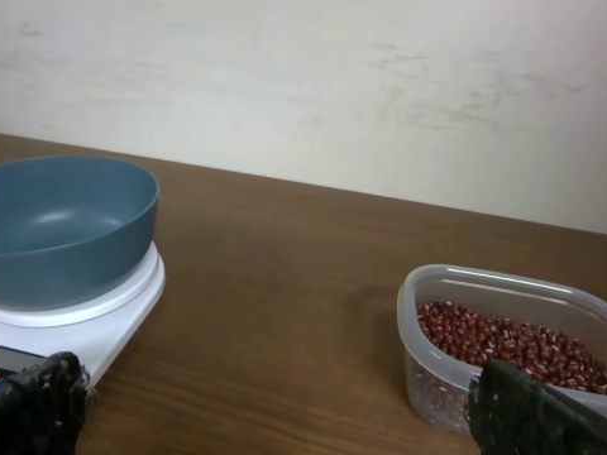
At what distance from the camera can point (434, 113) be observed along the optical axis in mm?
559

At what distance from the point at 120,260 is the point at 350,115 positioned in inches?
15.50

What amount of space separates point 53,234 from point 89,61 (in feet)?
1.192

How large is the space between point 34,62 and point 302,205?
0.485 m

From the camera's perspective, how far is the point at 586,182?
56.6 cm

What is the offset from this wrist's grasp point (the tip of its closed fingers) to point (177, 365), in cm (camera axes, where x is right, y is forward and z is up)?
(-9.1, 21.4, -7.1)

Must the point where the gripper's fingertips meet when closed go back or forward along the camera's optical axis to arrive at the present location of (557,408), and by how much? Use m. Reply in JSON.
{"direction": "back", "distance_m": 0.024}

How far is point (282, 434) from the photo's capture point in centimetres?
27.1

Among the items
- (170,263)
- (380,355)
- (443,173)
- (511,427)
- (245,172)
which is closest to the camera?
(511,427)

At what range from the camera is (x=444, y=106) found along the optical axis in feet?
1.814

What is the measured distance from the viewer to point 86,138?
0.669m

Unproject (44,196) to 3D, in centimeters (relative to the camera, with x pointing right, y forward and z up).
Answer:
(-24.2, 37.1, 2.9)

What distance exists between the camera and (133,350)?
0.317 meters

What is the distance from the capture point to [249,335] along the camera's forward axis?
0.345 meters

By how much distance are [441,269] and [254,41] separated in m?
0.407

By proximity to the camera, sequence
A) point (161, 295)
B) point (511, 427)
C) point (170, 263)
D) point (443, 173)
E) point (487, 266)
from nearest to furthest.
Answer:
point (511, 427), point (161, 295), point (170, 263), point (487, 266), point (443, 173)

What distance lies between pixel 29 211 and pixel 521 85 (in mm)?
573

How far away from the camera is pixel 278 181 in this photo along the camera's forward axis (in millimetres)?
635

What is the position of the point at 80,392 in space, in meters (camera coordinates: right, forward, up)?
(-0.051, 0.091, -0.038)

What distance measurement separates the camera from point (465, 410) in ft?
0.864

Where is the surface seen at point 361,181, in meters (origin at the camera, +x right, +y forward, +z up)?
(0.086, 0.622, 0.069)

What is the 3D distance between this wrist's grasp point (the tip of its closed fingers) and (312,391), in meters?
0.227

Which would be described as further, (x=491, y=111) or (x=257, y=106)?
(x=257, y=106)

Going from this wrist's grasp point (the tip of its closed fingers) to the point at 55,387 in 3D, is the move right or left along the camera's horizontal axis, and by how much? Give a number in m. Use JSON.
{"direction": "left", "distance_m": 0.046}

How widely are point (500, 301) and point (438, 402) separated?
10.5 centimetres

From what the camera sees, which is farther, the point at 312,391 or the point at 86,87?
the point at 86,87

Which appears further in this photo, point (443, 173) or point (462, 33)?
point (443, 173)
